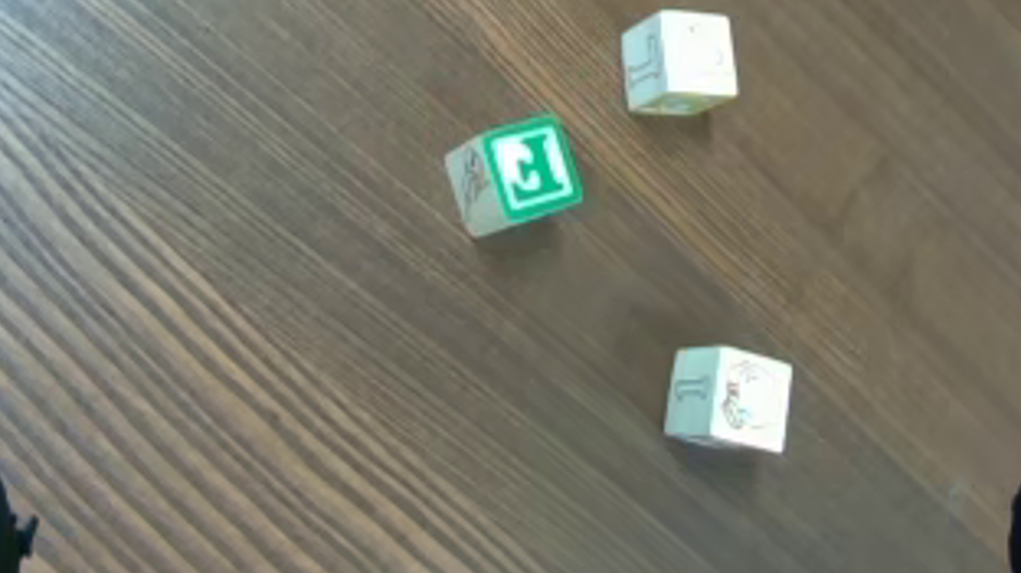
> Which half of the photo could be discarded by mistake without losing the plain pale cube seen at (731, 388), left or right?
Left
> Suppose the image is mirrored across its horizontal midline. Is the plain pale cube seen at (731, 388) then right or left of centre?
Right
